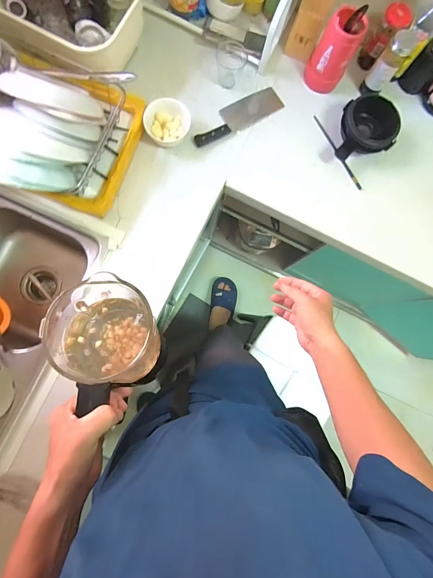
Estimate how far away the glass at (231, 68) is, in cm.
75.0
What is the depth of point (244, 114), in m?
0.759
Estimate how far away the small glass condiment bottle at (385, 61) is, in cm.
74.9
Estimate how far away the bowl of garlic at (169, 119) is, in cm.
72.7
